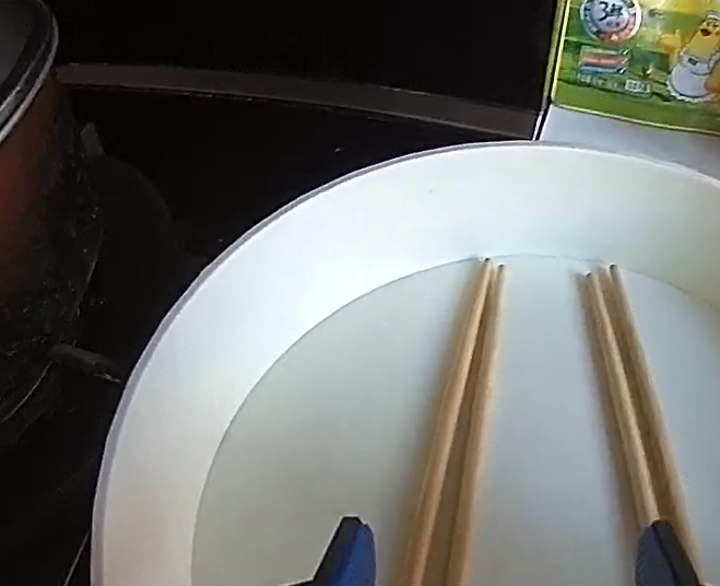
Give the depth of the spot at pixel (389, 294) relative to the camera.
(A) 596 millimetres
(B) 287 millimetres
B
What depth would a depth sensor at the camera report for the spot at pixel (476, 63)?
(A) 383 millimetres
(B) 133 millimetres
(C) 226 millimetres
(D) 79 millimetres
A
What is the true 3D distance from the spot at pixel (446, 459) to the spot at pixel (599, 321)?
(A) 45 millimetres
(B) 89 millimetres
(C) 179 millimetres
B
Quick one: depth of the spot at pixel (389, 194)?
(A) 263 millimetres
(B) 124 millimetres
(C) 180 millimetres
A
